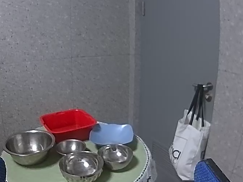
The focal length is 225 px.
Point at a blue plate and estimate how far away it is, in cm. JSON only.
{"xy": [111, 134], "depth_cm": 97.7}
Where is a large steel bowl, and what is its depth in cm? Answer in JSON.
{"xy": [29, 146], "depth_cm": 91.8}
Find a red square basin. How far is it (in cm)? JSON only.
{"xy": [68, 120], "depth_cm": 120.3}
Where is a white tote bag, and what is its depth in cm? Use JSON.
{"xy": [189, 149], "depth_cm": 154.4}
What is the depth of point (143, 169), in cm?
77.1
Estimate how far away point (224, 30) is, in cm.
125.2
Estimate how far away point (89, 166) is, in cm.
77.8
